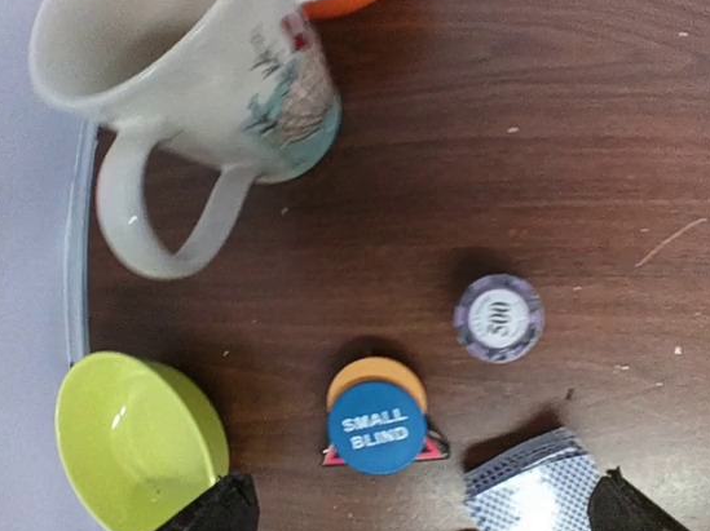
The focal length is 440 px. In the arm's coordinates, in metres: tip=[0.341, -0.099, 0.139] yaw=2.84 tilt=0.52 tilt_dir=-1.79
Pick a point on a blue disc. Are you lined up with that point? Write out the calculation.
Blue disc: at (376, 428)
Going straight down, the gripper lands at: (437, 403)
Error right in the picture ≈ -0.029 m
Error up in the picture ≈ -0.009 m
Picture right, in the arm's axes = (cos(yaw), sin(yaw)) = (cos(2.84), sin(2.84)) = (-0.955, 0.297)
Picture up, in the arm's axes = (-sin(yaw), cos(yaw)) = (-0.297, -0.955)
Move = error right × picture right + error up × picture up = -0.029 × (-0.955, 0.297) + (-0.009) × (-0.297, -0.955) = (0.030, 0.000) m
Goal = tip + move = (0.341, -0.099) + (0.030, 0.000) = (0.371, -0.099) m
Distance to move = √(0.030² + 0.000²) = 0.030 m
Lined up (within 0.02 m)? 0.030 ≥ 0.02, so no
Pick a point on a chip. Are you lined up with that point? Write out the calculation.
Chip: at (497, 319)
Going straight down, the gripper lands at: (437, 403)
Error right in the picture ≈ 0.028 m
Error up in the picture ≈ 0.043 m
Picture right, in the arm's axes = (cos(yaw), sin(yaw)) = (cos(2.84), sin(2.84)) = (-0.955, 0.297)
Picture up, in the arm's axes = (-sin(yaw), cos(yaw)) = (-0.297, -0.955)
Move = error right × picture right + error up × picture up = 0.028 × (-0.955, 0.297) + 0.043 × (-0.297, -0.955) = (-0.040, -0.033) m
Goal = tip + move = (0.341, -0.099) + (-0.040, -0.033) = (0.301, -0.132) m
Distance to move = √((-0.040)² + (-0.033)²) = 0.052 m
Lined up (within 0.02 m)? 0.052 ≥ 0.02, so no
